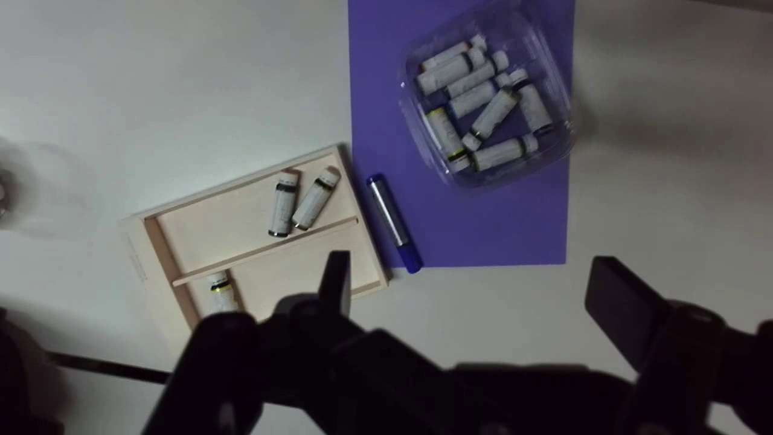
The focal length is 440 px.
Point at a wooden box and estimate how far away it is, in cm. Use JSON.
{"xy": [205, 241], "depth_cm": 55.2}
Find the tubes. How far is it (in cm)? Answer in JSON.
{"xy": [284, 203], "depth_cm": 52.0}
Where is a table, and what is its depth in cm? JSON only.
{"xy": [121, 91], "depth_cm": 53.4}
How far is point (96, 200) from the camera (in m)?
0.553
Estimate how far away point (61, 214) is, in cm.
55.7
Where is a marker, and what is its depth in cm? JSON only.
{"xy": [392, 218], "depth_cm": 52.7}
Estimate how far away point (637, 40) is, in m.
0.511
